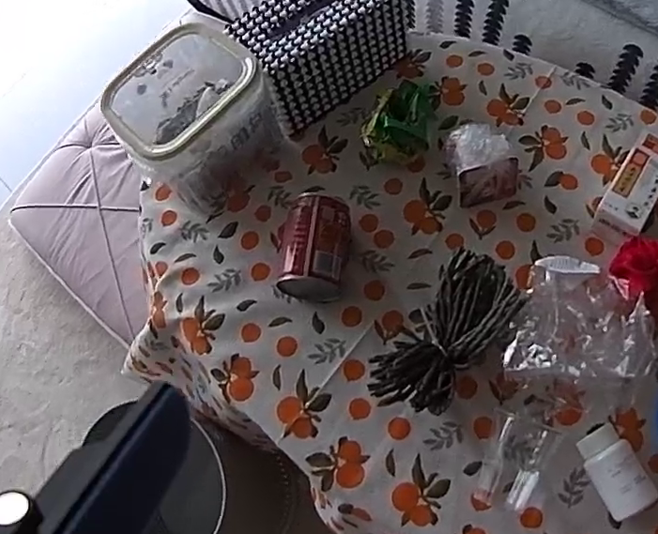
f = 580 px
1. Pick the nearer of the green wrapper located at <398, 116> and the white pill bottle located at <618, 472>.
The white pill bottle
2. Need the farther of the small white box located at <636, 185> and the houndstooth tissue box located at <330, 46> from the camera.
The houndstooth tissue box
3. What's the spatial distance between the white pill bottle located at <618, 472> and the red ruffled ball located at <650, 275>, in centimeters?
Roughly 17.1 centimetres
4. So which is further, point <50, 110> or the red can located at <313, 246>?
Point <50, 110>
